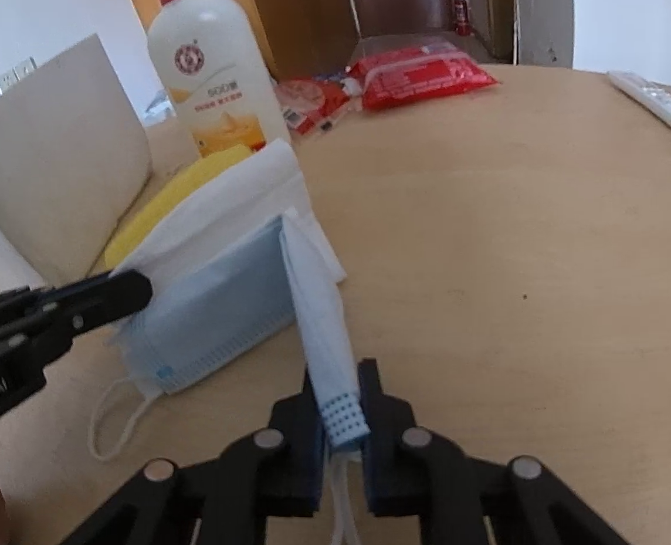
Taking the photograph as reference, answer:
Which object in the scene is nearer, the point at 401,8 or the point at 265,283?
the point at 265,283

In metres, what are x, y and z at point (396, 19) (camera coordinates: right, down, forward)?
(0.627, -2.633, 3.030)

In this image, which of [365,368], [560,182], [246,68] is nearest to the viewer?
[365,368]

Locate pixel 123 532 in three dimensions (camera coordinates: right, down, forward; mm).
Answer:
(-43, 52, 48)

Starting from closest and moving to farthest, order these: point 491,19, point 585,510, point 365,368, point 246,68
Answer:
point 585,510, point 365,368, point 246,68, point 491,19

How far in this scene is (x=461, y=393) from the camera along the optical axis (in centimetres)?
12.3

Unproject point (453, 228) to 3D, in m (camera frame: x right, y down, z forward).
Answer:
(0.061, -0.023, 0.178)

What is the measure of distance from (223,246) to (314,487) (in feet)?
0.369

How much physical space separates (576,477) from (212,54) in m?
0.287

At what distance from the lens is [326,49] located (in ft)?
6.922

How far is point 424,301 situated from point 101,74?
12.38 inches

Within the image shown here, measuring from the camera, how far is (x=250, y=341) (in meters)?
0.154

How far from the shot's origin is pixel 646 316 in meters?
0.117

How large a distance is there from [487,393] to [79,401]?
0.692ft

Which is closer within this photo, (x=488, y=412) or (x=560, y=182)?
(x=488, y=412)

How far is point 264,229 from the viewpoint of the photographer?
0.460ft

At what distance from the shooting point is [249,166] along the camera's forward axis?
0.154 m

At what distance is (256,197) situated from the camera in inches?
6.11

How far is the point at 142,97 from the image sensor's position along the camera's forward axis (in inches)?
52.41

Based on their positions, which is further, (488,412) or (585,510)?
(488,412)

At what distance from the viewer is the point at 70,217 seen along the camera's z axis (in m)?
0.220

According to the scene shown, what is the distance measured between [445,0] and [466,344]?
3983mm

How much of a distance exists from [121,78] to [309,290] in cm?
164.4
